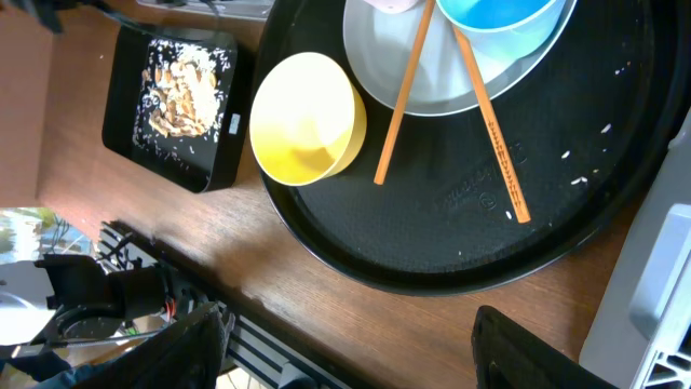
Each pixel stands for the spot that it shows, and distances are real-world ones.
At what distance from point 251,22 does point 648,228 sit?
0.427 meters

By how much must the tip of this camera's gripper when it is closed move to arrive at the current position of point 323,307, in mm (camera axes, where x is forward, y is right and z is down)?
(270, -20, 84)

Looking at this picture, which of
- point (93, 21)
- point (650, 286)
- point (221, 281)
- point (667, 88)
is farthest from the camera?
point (93, 21)

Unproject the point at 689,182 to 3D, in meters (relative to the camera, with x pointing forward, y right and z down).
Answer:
(0.169, 0.169, -0.006)

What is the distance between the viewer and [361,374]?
0.340m

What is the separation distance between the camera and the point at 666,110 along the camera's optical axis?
0.209m

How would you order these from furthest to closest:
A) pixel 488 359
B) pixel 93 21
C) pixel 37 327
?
pixel 93 21 > pixel 37 327 > pixel 488 359

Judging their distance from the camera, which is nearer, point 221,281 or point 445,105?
point 445,105

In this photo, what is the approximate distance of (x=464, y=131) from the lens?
0.943 ft

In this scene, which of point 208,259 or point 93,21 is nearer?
point 208,259

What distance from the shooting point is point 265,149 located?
354 mm

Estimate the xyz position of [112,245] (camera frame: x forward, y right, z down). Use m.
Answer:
(0.555, -0.367, 0.083)

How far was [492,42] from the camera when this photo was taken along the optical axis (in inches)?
8.73

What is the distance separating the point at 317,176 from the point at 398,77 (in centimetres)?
11.8

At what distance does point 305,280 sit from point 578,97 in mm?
294

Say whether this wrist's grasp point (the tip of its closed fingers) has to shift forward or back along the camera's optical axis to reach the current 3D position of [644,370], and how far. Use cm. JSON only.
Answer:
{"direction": "forward", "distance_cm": 5.5}

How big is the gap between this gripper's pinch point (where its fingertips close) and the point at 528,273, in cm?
19.8

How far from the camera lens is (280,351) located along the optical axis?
14.66 inches

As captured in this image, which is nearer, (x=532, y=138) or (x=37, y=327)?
(x=532, y=138)

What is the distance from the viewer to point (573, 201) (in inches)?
9.65

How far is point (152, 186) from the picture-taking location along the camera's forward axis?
0.533 m

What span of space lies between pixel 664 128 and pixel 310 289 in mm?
315

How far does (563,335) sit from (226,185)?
36.7 cm

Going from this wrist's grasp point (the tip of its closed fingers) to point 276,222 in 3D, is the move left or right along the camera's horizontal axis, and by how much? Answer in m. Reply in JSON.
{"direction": "left", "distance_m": 0.074}

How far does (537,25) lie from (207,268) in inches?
17.24

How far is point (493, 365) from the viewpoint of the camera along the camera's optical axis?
3.22 inches

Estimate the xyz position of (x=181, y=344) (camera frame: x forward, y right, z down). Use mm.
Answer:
(72, -33, 31)
